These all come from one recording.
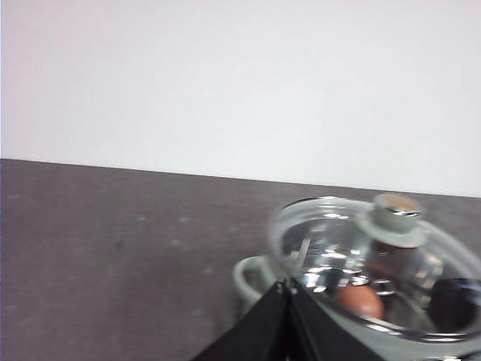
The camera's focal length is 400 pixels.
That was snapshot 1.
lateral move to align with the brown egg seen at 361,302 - Right: 3.0 in
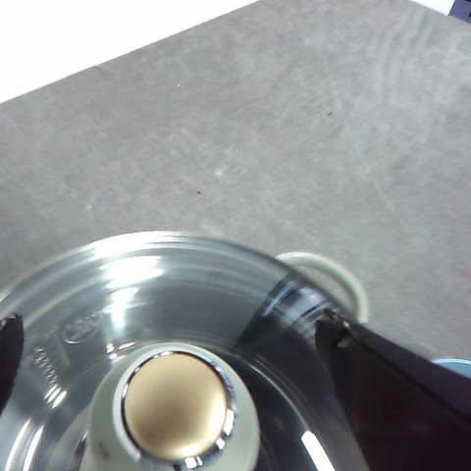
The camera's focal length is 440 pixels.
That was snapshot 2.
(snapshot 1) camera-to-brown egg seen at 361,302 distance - 16.2 in
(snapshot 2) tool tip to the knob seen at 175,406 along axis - 1.2 in
